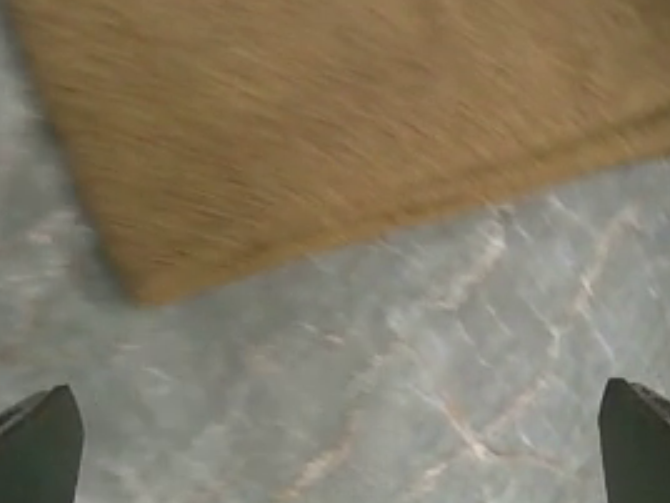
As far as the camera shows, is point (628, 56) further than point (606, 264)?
No

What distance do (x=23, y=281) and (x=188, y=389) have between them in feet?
0.15

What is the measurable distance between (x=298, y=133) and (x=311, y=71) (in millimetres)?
19

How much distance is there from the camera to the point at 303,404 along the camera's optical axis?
247mm

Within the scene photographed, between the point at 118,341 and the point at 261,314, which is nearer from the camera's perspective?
the point at 118,341

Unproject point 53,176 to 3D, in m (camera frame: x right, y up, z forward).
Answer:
(-0.062, 0.016, 0.218)

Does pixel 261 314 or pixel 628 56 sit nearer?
pixel 261 314

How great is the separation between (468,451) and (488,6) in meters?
0.13

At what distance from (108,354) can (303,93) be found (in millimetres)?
77

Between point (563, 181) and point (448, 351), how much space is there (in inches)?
2.70

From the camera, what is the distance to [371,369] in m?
0.26

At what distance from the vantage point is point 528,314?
0.30 m

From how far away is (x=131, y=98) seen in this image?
0.719 feet

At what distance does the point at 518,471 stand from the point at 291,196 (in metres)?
0.12

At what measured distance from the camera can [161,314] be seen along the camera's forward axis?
22.7 cm

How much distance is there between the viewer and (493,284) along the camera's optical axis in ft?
0.96

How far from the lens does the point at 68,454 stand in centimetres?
14.4

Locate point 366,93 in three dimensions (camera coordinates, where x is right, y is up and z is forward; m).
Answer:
(0.008, 0.039, 0.246)

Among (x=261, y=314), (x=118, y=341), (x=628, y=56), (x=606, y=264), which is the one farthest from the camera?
(x=606, y=264)

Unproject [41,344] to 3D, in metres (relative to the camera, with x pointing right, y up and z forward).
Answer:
(-0.063, -0.020, 0.209)

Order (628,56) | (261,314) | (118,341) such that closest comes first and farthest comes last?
(118,341), (261,314), (628,56)

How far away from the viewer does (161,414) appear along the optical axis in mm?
223

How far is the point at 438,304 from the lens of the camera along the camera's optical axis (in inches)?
11.00
